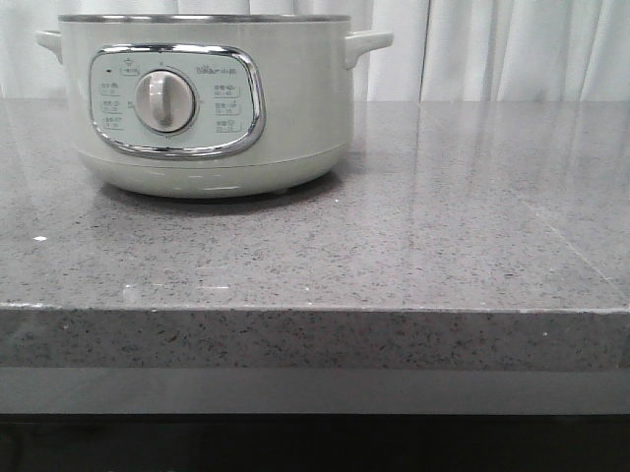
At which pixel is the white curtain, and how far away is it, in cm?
(439, 51), 80.0 cm
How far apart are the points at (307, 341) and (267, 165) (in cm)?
14.6
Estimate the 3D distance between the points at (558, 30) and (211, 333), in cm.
81.2
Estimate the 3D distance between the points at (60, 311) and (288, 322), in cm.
11.9
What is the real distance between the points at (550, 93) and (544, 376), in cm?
68.2
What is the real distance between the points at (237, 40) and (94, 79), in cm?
10.3
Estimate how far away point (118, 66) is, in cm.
31.9
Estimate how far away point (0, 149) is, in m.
0.872
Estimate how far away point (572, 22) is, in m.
0.817
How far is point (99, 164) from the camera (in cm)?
36.6
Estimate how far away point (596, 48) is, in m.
0.795
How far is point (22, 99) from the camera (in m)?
0.847
